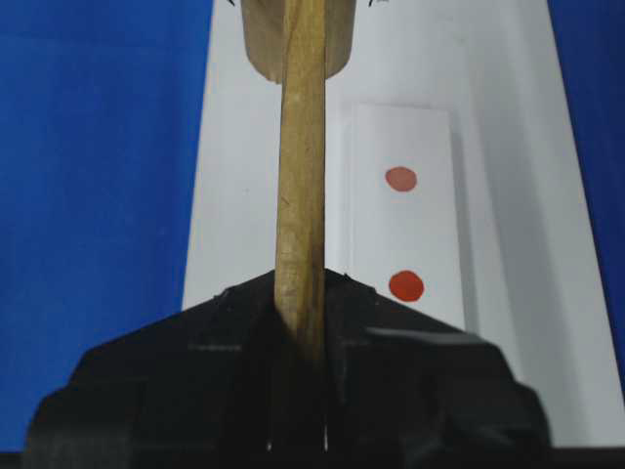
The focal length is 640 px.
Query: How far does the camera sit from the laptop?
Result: I can't find the laptop in this picture.
Query: Depth reading at the point at (446, 137)?
Result: about 14.1 inches
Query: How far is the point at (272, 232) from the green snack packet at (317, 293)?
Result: I don't see any green snack packet in this image.
